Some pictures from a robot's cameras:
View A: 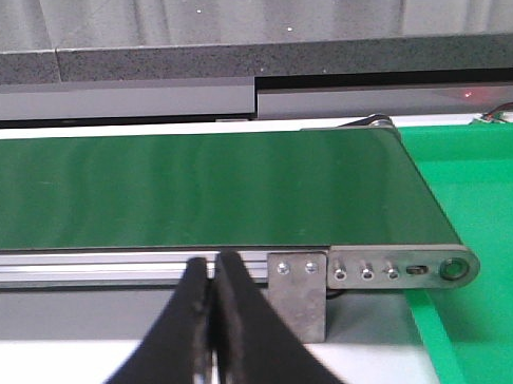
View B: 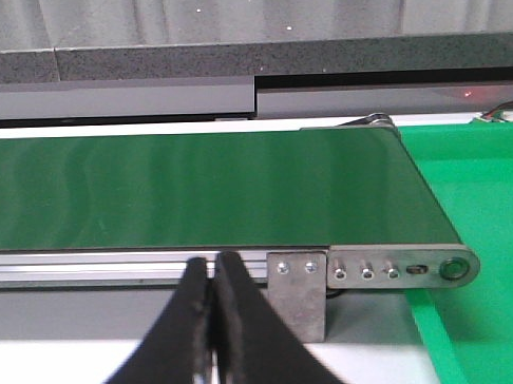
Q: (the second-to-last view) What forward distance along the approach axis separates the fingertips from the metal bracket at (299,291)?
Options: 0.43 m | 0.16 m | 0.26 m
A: 0.16 m
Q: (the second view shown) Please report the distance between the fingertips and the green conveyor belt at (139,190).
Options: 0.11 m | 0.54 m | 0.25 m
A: 0.25 m
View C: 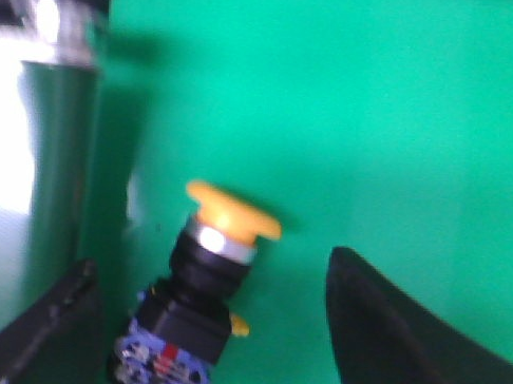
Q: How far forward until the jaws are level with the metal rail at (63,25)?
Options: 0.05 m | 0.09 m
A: 0.05 m
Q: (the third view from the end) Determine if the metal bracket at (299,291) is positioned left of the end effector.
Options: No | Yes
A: No
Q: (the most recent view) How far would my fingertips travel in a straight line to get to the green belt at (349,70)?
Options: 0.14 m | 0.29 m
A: 0.14 m
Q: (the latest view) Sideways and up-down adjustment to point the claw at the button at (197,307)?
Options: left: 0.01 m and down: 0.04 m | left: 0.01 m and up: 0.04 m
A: left: 0.01 m and down: 0.04 m
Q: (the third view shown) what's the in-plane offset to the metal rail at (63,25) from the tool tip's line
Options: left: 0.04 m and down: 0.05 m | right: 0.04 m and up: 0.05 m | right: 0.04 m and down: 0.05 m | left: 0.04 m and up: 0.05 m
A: left: 0.04 m and up: 0.05 m
